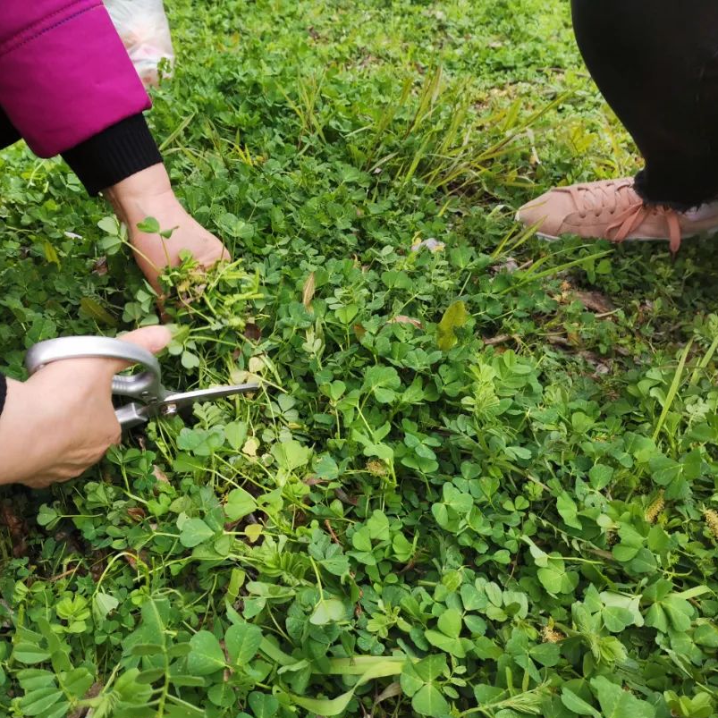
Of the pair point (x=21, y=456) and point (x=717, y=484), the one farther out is point (x=717, y=484).
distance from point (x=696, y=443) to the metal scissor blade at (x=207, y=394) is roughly 36.0 centimeters
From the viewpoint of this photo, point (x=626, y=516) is 49.7 centimeters away.
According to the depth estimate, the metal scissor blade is 54.6 centimeters from the camera.
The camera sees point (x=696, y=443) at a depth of 56.1 centimeters.
